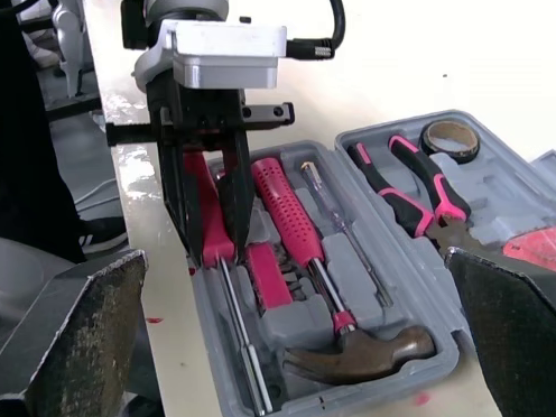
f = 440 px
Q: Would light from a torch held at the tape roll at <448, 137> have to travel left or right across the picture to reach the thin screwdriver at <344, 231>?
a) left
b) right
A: a
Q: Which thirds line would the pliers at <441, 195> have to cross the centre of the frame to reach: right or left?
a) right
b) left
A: b
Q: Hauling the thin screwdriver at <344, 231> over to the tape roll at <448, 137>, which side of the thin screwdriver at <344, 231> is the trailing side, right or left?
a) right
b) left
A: b
